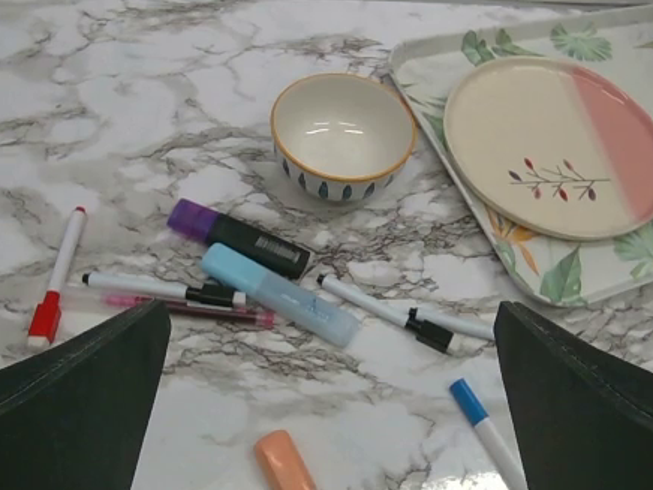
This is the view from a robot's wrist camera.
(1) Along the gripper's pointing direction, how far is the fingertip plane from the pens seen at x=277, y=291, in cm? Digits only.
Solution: 15.1
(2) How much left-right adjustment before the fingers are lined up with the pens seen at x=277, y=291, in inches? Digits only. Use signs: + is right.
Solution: -1.9
